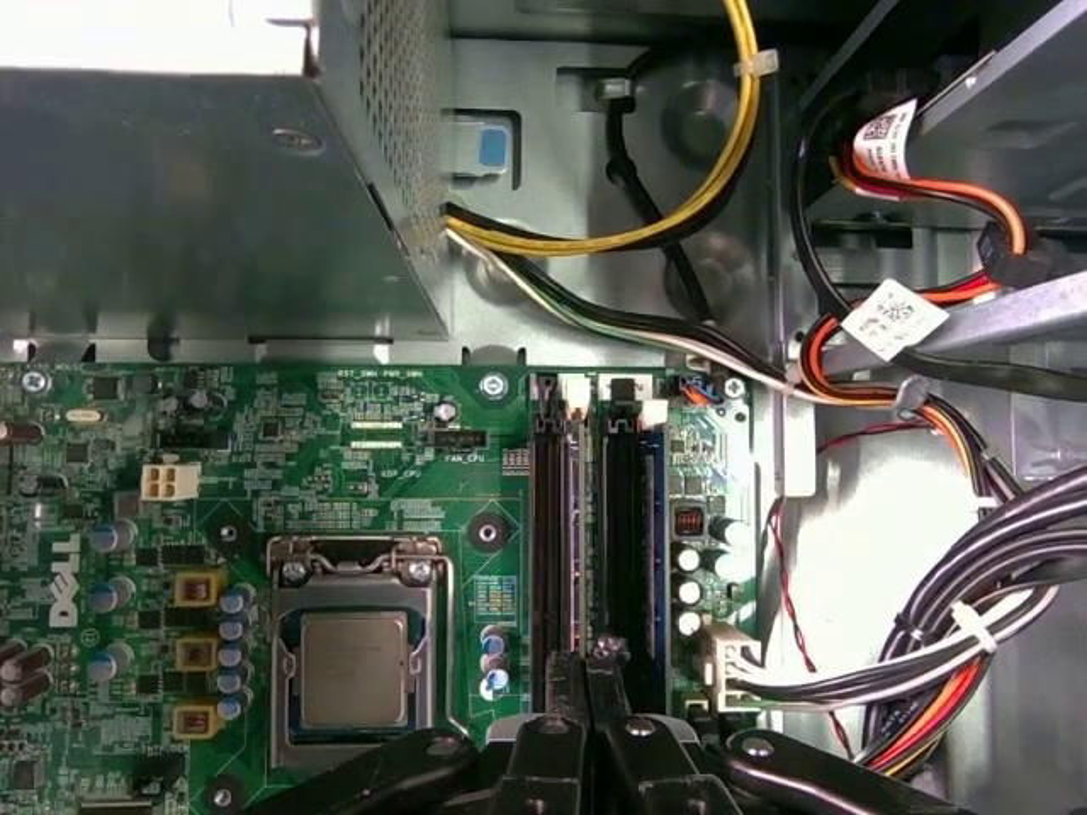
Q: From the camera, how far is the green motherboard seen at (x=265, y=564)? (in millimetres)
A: 194 millimetres.
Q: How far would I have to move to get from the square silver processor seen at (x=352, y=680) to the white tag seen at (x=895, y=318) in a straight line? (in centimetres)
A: 17 centimetres.
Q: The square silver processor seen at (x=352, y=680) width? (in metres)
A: 0.03 metres.
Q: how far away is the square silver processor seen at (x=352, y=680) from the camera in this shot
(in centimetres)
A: 19 centimetres.
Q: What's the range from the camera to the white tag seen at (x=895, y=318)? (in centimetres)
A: 13 centimetres.
